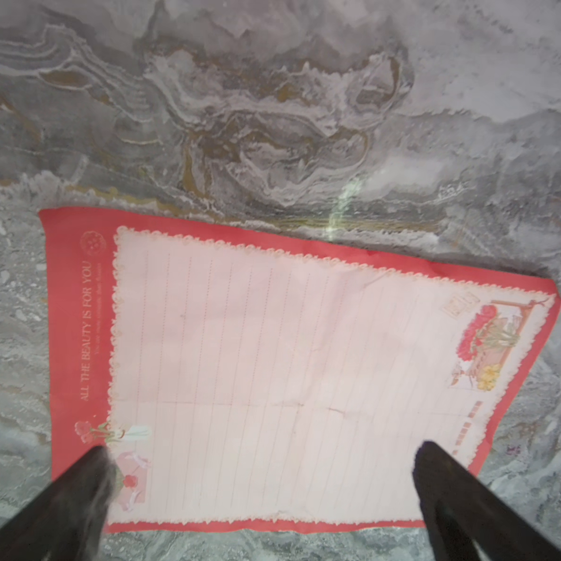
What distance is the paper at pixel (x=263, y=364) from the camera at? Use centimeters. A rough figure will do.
16 centimeters.
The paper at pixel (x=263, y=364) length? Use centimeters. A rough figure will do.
25 centimeters.
